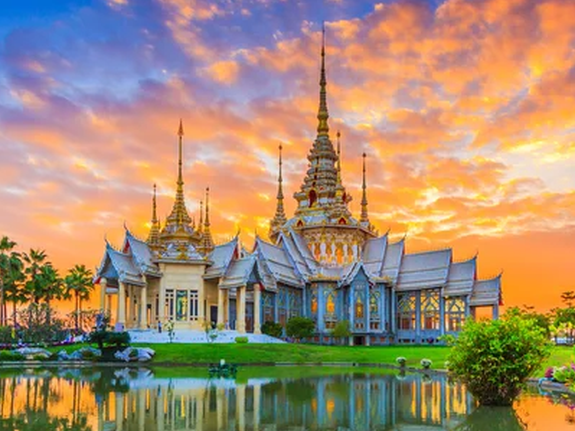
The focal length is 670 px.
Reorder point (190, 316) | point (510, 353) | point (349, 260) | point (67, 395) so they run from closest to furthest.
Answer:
1. point (510, 353)
2. point (67, 395)
3. point (190, 316)
4. point (349, 260)

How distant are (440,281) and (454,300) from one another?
7.04ft

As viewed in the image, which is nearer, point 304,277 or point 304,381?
point 304,381

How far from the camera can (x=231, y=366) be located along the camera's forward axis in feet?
101

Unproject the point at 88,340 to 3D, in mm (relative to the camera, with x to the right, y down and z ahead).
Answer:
(-13316, 8438, 45511)

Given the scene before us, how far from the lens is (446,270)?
5961 cm

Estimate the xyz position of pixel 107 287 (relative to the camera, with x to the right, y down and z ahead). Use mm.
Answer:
(-14664, 5910, 55339)

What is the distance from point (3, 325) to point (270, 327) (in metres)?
20.0

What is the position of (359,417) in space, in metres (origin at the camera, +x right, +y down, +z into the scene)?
(1.78, 4.99, 16.42)

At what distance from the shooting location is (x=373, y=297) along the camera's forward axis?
59732 mm

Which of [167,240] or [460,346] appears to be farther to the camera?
[167,240]

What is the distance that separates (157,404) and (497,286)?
147ft

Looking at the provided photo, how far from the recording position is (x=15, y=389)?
2311 centimetres

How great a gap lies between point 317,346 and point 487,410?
30251mm

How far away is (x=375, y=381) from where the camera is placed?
2829 cm

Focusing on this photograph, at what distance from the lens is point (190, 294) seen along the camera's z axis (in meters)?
51.7

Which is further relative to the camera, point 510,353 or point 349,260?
point 349,260

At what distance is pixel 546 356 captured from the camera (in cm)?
1799

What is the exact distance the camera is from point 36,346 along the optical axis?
44645 mm

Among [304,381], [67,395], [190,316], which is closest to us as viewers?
[67,395]

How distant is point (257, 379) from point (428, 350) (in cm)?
2217

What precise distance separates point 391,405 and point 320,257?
45.0 metres

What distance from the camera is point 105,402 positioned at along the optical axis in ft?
63.2
